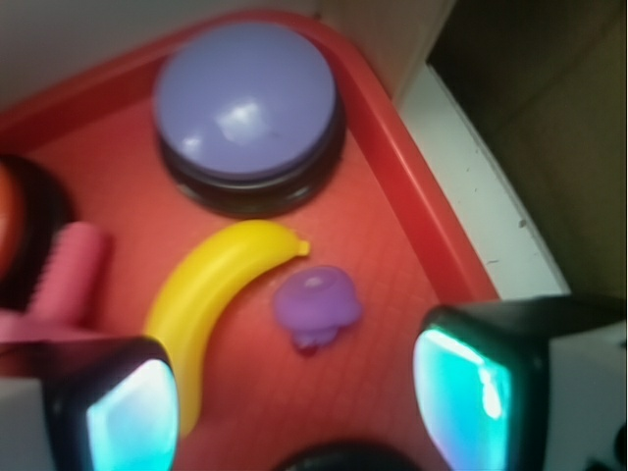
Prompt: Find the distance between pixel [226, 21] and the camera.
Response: 154 millimetres

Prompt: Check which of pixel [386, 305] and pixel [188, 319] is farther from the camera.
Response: pixel [386, 305]

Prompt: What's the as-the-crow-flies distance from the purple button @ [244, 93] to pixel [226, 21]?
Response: 63 millimetres

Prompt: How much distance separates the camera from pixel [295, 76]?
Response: 126 millimetres

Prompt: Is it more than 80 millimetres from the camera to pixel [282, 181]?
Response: yes

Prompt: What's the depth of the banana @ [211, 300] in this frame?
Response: 119 millimetres

